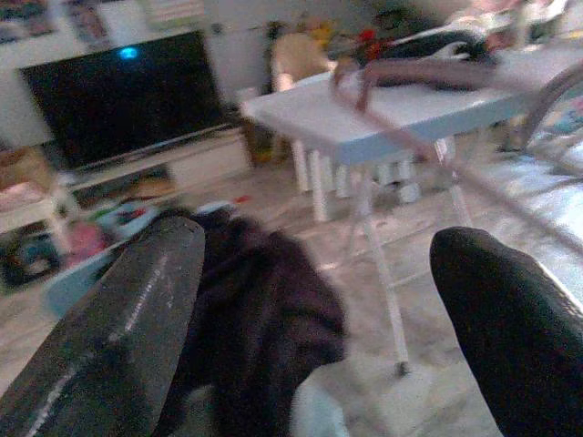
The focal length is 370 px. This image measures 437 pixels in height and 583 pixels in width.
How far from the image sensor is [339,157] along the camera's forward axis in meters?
0.63

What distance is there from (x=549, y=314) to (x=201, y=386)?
15.42 inches

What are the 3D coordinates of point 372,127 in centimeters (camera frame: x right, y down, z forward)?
(13.4, -15.8, 63.4)

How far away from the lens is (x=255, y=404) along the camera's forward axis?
0.38 metres

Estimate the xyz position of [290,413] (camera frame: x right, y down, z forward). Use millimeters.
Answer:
(-4, 211, 399)

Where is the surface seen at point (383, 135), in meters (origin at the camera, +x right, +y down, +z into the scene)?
(0.145, -0.136, 0.600)

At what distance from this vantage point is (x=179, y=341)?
7.9 centimetres

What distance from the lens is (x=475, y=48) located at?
0.85m

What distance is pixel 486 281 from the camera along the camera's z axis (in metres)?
0.08

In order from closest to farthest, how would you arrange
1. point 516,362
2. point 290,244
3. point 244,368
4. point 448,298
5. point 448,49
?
point 516,362
point 448,298
point 244,368
point 290,244
point 448,49

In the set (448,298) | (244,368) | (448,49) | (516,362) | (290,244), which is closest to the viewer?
(516,362)

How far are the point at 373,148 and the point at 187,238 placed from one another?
1.855ft

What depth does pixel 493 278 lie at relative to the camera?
0.245 ft

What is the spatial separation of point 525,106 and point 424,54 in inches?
12.81

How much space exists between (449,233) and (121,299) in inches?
3.16

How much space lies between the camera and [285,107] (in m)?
0.95

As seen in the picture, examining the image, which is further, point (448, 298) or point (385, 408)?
point (385, 408)

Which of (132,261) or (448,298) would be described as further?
(448,298)

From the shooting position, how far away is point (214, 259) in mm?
468

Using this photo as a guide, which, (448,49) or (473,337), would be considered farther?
(448,49)

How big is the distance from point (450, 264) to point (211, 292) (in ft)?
1.22

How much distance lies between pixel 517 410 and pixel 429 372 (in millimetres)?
1076

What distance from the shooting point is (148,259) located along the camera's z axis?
72 mm
